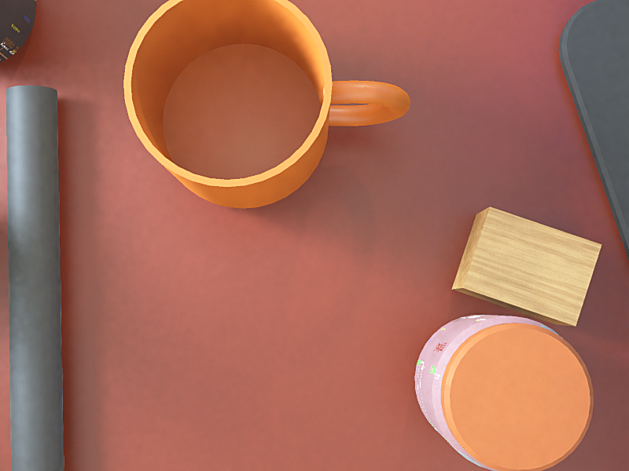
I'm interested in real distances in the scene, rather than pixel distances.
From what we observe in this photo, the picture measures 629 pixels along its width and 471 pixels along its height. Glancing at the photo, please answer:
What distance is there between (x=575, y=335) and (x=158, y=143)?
22.8cm

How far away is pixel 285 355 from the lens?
18.82 inches

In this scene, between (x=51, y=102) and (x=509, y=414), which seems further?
(x=51, y=102)

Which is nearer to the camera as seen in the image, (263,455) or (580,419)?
(580,419)

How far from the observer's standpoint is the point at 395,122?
0.49 m

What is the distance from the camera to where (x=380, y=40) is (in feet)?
1.61

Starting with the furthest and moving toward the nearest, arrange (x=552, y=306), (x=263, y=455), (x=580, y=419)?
(x=263, y=455) → (x=552, y=306) → (x=580, y=419)

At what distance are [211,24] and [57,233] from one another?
0.418 feet

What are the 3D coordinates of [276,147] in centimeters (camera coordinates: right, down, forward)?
(-1.9, -4.5, 48.2)

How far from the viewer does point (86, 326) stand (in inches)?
18.86

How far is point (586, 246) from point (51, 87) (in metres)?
0.28

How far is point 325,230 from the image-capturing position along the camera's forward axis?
483 millimetres

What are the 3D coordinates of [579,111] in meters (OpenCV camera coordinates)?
(0.135, -0.063, 0.482)

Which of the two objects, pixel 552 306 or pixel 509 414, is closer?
pixel 509 414

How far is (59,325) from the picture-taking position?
464 millimetres

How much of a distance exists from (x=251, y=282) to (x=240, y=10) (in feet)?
0.45

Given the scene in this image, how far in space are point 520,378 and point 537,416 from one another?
0.02 meters

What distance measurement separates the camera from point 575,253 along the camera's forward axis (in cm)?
44.6

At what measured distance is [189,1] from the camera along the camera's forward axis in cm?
40.5

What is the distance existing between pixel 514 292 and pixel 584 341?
61 millimetres

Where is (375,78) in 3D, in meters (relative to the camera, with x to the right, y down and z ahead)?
(0.031, -0.081, 0.489)

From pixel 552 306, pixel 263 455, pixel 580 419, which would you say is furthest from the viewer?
pixel 263 455

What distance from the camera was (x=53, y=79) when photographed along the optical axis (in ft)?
1.60
